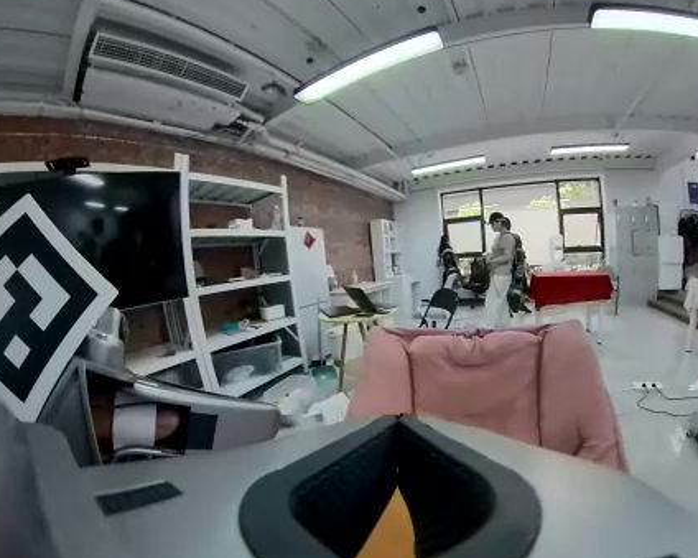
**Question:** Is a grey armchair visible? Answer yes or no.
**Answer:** No

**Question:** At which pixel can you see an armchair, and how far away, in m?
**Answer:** (488, 381), 0.54 m

